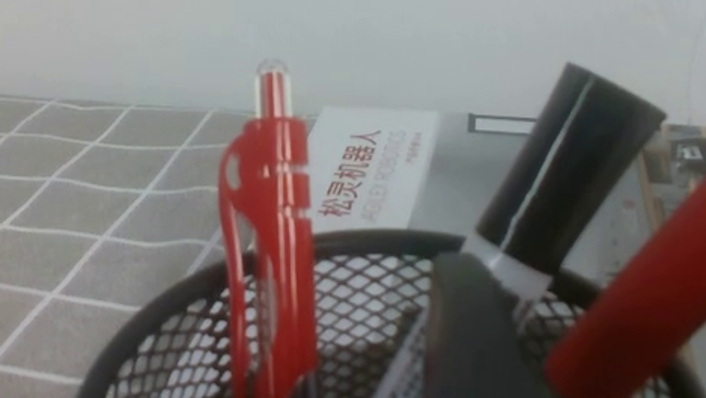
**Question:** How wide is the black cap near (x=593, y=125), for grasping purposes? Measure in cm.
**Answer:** 1.5 cm

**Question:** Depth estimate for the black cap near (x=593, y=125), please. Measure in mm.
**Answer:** 140 mm

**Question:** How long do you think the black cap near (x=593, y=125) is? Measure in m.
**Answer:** 0.030 m

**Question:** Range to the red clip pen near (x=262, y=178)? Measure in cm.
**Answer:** 16.0 cm

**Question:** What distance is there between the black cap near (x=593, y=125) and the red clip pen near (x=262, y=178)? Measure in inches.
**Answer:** 2.2 in

